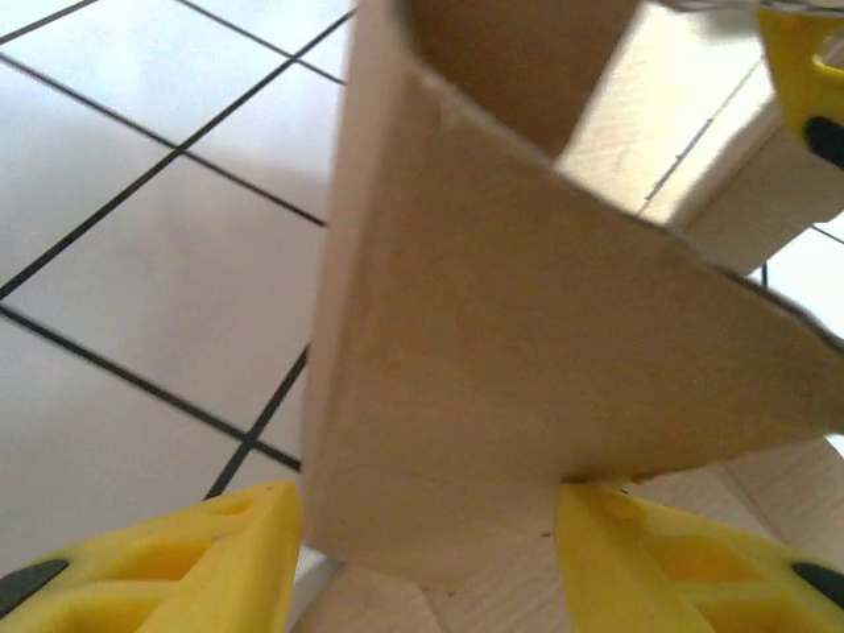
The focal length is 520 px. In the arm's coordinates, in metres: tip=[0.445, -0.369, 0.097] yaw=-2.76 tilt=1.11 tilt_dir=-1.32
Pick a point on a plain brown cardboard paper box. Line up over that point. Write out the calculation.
Plain brown cardboard paper box: pixel (520, 339)
Spot straight below the gripper: (353, 586)
Error right in the picture ≈ -0.001 m
Error up in the picture ≈ 0.009 m
Picture right, in the arm's axes = (cos(yaw), sin(yaw)) = (cos(-2.76), sin(-2.76)) = (-0.928, -0.372)
Picture up, in the arm's axes = (-sin(yaw), cos(yaw)) = (0.372, -0.928)
Move = error right · picture right + error up · picture up = -0.001 · (-0.928, -0.372) + 0.009 · (0.372, -0.928) = (0.004, -0.008) m
New position = tip + move = (0.445, -0.369) + (0.004, -0.008) = (0.449, -0.377) m
Length of the move = √(0.004² + (-0.008)²) = 0.009 m
Lined up before moving (within 0.02 m)? 0.009 < 0.02, so yes
